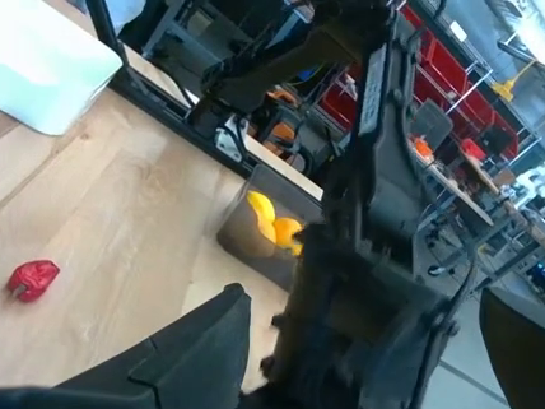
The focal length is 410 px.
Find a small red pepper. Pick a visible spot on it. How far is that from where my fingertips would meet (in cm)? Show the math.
Where the fingertips would meet: at (367, 302), depth ≈ 10.9 cm
Small red pepper: at (35, 274), depth ≈ 32.7 cm
Forward = object depth - fingertip depth = 32.7 - 10.9 = 21.8 cm
Right of the fingertips ≈ -24.4 cm
Down from the fingertips ≈ 1.6 cm
Straight-line distance = sqrt(forward^2 + right^2 + down^2) = sqrt(21.8^2 + (-24.4)^2 + 1.6^2) = 32.8 cm
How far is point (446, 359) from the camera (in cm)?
301.3
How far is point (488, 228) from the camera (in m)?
3.89
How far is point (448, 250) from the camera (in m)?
4.46
